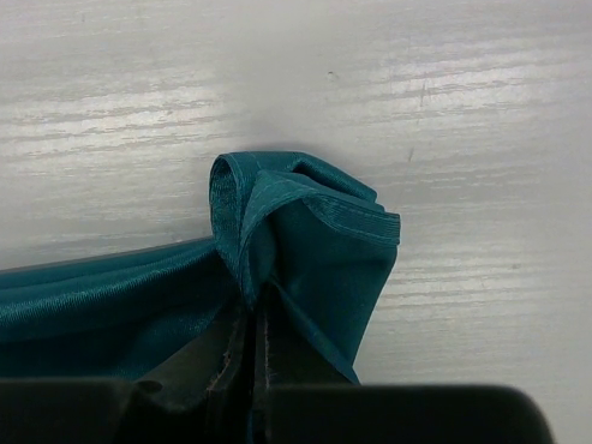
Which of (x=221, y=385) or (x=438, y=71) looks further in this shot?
(x=438, y=71)

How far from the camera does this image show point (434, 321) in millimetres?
159

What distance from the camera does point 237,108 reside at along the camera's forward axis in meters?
0.14

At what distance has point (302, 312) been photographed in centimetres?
14.6

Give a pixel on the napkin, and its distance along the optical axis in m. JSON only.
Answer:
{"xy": [308, 234], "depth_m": 0.138}

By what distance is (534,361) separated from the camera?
16.5 centimetres

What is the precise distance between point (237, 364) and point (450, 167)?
9.6 cm

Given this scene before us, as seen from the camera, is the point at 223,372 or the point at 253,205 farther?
the point at 253,205

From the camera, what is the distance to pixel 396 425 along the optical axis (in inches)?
1.26

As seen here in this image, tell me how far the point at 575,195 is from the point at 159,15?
13.8 cm

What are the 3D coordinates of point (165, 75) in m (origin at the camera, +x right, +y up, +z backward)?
(-0.038, 0.043, -0.138)

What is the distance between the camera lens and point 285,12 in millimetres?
136

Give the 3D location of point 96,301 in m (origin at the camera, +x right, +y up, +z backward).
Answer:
(-0.062, -0.025, -0.144)

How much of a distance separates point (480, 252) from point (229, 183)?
8.3 centimetres

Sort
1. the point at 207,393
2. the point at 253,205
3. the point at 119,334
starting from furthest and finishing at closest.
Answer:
the point at 119,334, the point at 253,205, the point at 207,393

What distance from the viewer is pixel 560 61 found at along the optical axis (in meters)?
0.14

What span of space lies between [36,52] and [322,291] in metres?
0.11

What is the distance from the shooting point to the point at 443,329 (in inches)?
6.30
